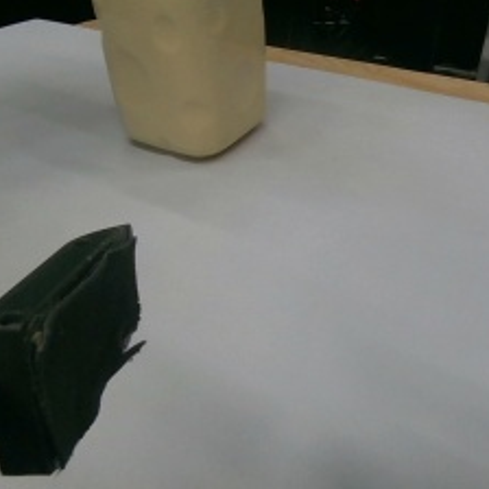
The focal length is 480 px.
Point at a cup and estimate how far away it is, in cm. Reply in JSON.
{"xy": [184, 25], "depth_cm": 25.2}
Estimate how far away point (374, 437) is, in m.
0.16
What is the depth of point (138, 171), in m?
0.30
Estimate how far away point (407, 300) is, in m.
0.21
